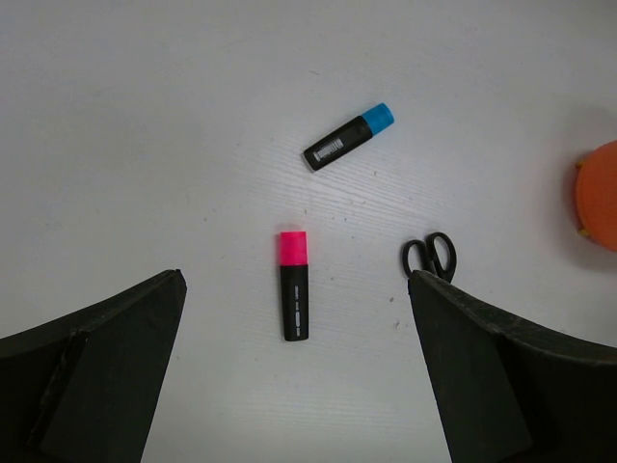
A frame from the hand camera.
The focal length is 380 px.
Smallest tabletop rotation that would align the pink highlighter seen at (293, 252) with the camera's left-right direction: 89 deg
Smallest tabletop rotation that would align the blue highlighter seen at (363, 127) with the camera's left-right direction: 35 deg
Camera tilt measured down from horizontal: 73 deg
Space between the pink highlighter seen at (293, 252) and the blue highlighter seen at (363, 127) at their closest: 6 centimeters
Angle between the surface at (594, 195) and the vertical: 7 deg
